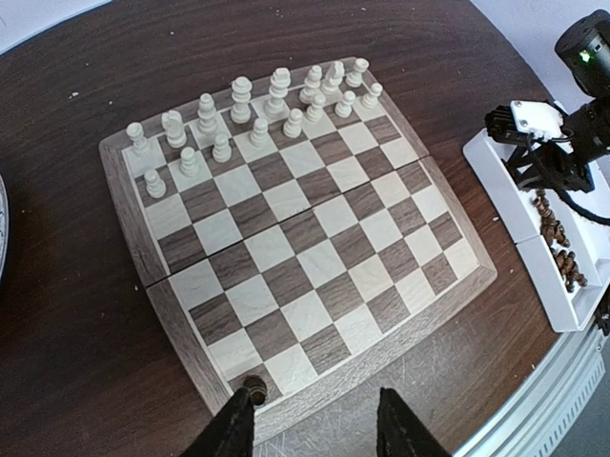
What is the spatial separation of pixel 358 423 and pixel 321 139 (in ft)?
0.835

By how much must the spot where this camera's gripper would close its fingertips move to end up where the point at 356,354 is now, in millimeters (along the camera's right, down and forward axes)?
(33, 38, 144)

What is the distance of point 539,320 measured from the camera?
0.316m

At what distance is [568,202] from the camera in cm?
28.0

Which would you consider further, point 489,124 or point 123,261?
point 489,124

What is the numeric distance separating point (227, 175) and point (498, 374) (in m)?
0.337

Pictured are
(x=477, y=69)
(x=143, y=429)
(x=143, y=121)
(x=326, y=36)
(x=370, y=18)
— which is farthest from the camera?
(x=477, y=69)

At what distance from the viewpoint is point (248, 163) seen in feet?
0.855

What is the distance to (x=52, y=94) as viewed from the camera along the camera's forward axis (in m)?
0.261

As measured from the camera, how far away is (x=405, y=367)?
268mm

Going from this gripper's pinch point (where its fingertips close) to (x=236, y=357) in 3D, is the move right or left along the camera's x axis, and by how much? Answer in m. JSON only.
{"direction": "left", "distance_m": 0.057}

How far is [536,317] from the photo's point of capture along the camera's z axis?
1.037 feet

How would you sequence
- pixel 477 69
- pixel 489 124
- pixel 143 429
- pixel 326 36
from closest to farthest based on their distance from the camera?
pixel 143 429
pixel 489 124
pixel 326 36
pixel 477 69

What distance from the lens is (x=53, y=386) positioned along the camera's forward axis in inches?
7.64

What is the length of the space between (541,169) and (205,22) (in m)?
0.434

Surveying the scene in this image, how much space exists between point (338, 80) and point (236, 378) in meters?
0.275

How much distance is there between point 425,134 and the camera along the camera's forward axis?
347 mm

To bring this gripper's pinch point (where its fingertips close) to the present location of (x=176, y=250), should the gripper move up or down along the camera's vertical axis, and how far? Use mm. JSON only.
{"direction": "up", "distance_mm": 43}

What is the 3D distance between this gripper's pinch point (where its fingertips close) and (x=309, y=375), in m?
0.142

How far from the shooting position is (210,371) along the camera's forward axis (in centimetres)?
21.0

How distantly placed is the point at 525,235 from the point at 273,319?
0.293m

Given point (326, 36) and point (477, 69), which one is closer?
point (326, 36)

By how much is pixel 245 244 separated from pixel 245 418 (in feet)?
0.556

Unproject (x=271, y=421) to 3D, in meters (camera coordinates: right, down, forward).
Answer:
(-0.031, 0.136, 0.210)

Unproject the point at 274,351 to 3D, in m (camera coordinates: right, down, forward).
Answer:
(-0.029, 0.084, 0.225)

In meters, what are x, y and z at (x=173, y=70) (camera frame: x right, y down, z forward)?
(-0.155, -0.185, 0.300)

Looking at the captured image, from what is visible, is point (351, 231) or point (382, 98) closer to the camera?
point (351, 231)
